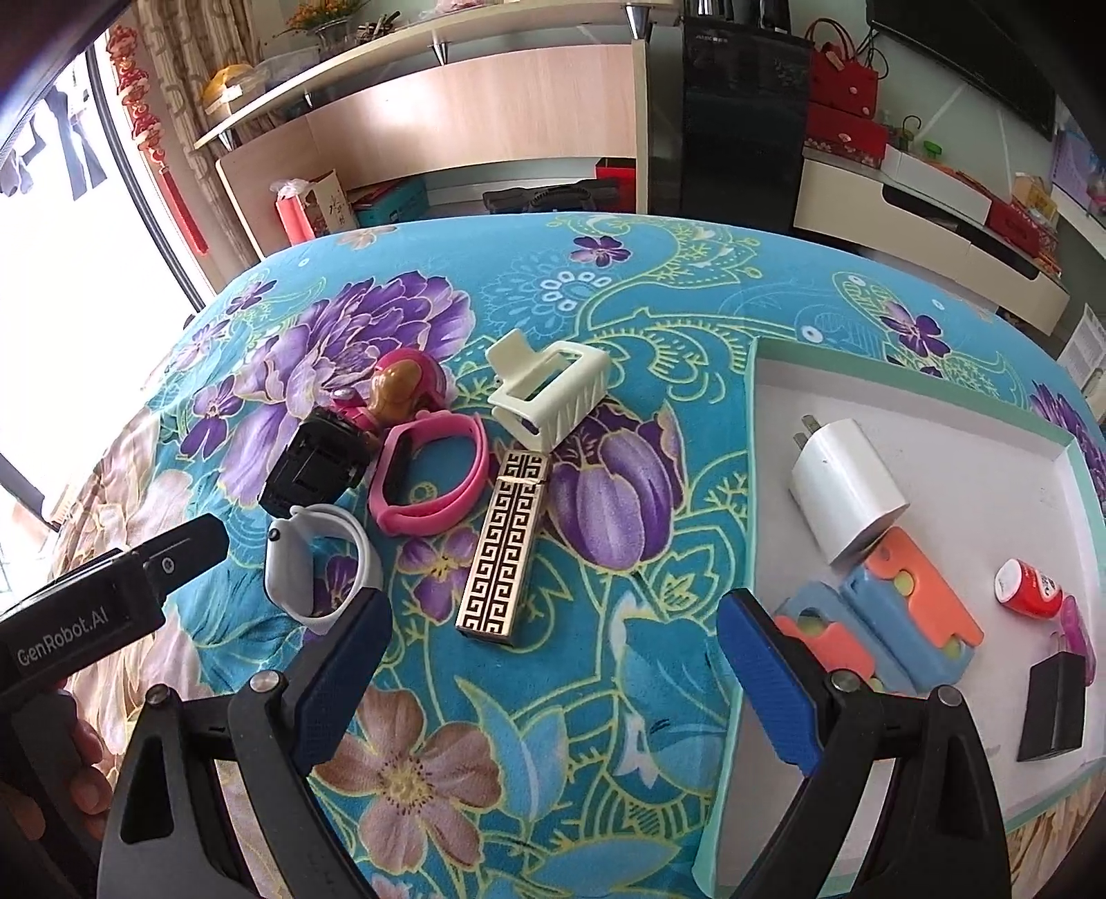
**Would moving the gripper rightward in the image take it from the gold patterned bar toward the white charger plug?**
yes

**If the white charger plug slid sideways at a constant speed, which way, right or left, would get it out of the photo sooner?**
right

